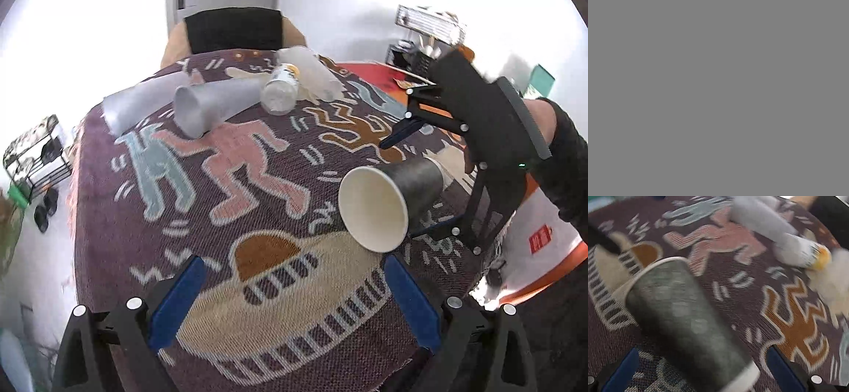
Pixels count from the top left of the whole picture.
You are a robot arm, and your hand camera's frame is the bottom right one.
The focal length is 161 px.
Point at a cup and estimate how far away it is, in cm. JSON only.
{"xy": [691, 328], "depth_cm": 12.5}
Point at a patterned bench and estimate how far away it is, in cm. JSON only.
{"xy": [801, 309], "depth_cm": 24.2}
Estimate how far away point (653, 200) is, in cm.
34.1
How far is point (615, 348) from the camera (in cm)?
17.0
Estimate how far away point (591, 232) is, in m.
0.090
